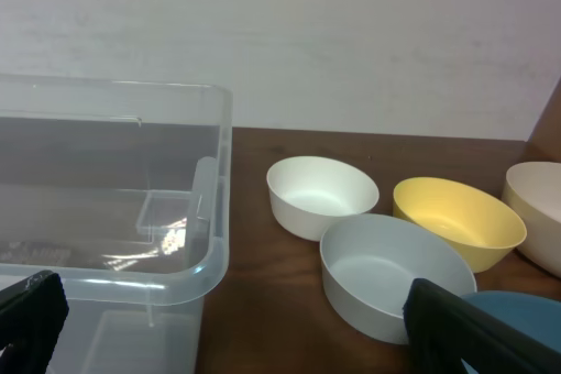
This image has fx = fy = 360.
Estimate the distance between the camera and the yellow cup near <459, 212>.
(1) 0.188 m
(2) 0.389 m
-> 2
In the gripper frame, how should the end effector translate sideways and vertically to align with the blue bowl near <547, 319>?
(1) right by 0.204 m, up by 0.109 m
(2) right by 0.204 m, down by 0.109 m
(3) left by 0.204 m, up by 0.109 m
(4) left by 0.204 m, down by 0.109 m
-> 2
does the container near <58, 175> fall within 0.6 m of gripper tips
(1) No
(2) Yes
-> 2
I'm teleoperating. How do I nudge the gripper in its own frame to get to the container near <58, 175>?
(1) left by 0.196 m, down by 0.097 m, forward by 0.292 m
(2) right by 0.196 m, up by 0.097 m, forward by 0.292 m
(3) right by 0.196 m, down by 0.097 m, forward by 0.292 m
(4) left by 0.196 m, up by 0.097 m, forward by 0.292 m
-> 1
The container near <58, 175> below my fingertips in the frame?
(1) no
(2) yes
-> 1
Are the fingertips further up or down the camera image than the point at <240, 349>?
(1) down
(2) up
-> 2
